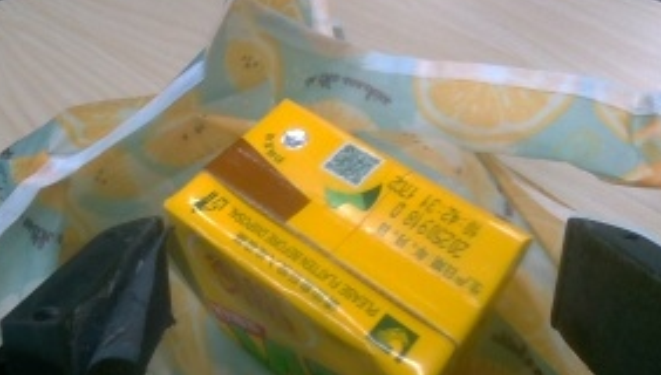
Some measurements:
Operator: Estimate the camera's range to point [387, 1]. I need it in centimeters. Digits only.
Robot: 33.5
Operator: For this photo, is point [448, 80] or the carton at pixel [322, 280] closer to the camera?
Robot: carton at pixel [322, 280]
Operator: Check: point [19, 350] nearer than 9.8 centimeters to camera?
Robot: yes
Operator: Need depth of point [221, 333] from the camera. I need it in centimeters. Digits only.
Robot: 14.3
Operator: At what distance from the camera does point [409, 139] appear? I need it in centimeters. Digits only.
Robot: 18.1
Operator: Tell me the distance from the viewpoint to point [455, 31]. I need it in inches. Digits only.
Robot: 12.4
